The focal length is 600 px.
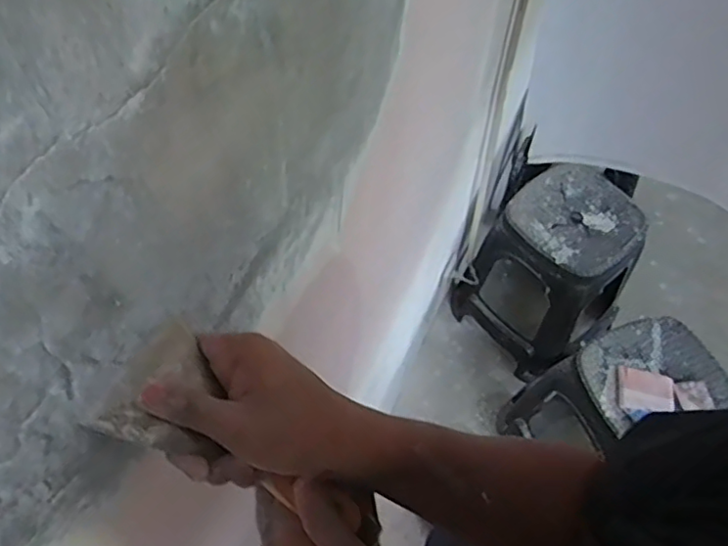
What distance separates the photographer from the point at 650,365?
4.053 ft

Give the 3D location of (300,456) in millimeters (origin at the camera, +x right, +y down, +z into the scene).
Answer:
(-35, 102, 333)

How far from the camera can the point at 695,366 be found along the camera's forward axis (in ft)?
4.00

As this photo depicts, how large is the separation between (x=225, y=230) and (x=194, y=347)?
7.5 centimetres

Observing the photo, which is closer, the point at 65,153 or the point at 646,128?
the point at 65,153

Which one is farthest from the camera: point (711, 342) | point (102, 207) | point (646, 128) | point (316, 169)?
point (711, 342)

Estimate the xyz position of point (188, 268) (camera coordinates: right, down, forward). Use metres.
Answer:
(-0.100, -0.002, 0.339)

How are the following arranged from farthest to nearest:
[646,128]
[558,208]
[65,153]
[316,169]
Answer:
[558,208] → [646,128] → [316,169] → [65,153]

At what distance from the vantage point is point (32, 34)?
194 millimetres

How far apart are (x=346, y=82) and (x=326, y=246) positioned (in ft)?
0.52

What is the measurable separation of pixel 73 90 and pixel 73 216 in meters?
0.05

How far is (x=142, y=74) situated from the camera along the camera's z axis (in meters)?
0.25

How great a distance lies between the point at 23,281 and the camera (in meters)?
0.23

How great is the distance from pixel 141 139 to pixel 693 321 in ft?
6.62

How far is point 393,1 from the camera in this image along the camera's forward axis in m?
0.48

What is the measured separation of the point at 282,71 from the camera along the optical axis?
0.35 meters

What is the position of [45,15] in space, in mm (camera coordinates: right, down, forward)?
(-104, -84, 195)

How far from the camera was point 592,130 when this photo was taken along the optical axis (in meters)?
0.94

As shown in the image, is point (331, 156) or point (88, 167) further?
point (331, 156)

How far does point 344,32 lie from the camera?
16.73 inches

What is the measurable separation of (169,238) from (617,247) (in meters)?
1.27

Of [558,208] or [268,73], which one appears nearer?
[268,73]

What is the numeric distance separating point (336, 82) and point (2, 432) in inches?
12.41
